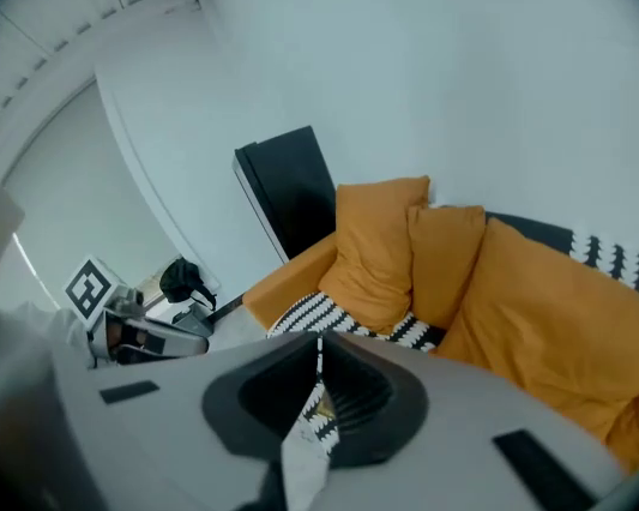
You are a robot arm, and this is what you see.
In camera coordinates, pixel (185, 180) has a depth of 40.0 in.
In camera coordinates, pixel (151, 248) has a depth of 43.0 in.
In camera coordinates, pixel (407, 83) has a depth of 13.1 in.
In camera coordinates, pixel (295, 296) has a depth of 30.1 in.
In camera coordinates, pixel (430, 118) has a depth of 13.8 in.
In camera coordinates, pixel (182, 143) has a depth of 36.0 in.
